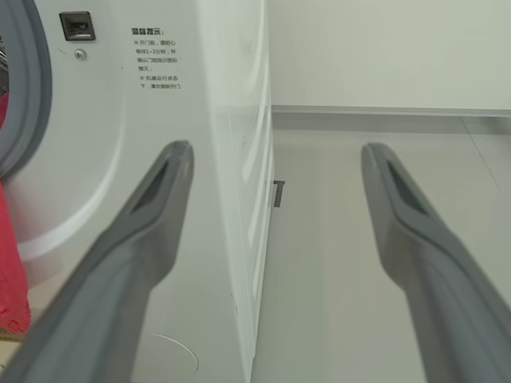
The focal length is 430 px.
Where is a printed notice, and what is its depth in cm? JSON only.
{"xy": [157, 47], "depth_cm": 29.2}
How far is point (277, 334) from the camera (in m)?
0.607
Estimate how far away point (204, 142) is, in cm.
32.9
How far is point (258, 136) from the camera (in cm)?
61.2
